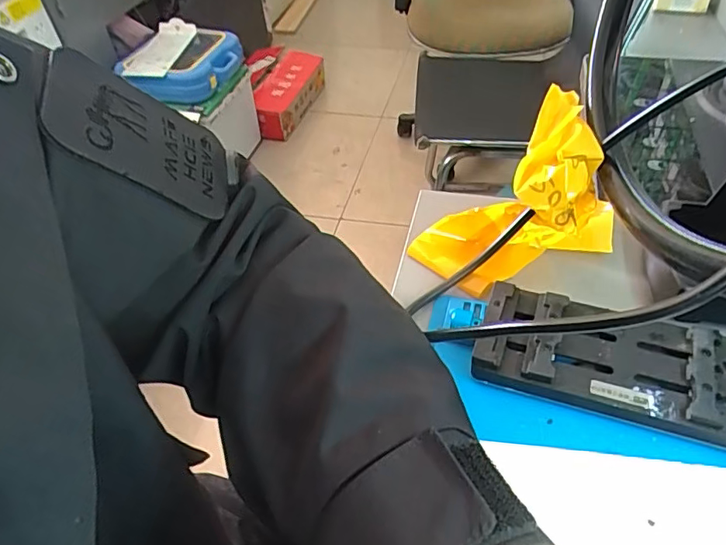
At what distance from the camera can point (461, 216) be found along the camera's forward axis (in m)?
0.352

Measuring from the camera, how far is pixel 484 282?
340 mm

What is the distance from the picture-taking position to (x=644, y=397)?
25.9 cm

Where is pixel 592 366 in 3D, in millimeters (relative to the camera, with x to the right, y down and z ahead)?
(120, 49, 275)

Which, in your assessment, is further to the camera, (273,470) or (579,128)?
(579,128)

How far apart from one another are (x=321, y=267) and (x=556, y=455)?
0.146 metres

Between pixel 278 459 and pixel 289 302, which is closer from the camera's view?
pixel 278 459

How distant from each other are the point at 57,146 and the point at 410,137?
1.614 meters

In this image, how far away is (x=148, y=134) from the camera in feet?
0.860

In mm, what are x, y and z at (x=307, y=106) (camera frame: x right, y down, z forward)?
(-183, -554, 1838)

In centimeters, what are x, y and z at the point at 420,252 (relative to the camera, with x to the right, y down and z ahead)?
(3.9, -1.3, 35.8)

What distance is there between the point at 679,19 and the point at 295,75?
1.151 metres

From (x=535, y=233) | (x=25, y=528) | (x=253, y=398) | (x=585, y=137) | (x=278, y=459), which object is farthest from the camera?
(x=535, y=233)

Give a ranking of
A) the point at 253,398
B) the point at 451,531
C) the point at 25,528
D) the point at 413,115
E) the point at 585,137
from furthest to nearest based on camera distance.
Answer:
the point at 413,115 > the point at 585,137 > the point at 253,398 > the point at 25,528 > the point at 451,531

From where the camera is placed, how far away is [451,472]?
17.5cm

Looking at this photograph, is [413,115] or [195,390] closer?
[195,390]

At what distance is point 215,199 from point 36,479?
0.469 feet

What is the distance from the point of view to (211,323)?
270mm

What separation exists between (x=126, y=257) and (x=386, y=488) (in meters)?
0.154

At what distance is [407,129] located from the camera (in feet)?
5.635

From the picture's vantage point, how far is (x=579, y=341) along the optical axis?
283mm

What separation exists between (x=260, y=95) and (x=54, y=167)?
5.195ft

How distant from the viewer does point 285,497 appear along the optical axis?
8.50 inches
